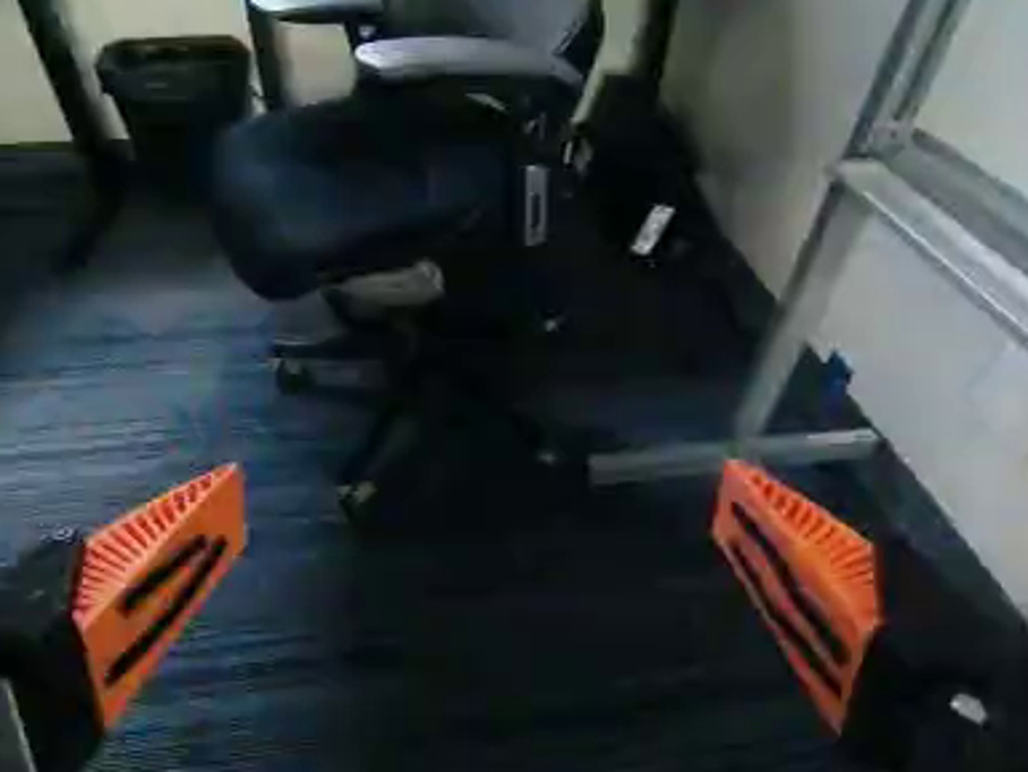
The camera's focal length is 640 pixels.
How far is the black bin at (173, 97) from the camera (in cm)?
176.1
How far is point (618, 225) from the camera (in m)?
1.781
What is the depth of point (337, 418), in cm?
127.7
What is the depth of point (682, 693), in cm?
90.2
